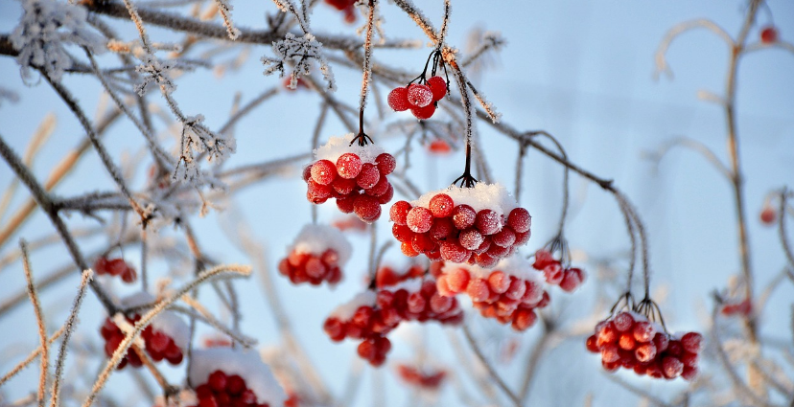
Of the berry cluster at <461, 225> and the spot at <101, 0>, the camera is closer to the berry cluster at <461, 225>.
The spot at <355, 167> is at a depth of twenty-seven centimetres.
The distance from the camera to the spot at <626, 327> comes out to thirty-six centimetres.
From where the picture was taken, the spot at <685, 350> is about thirty-six centimetres away.
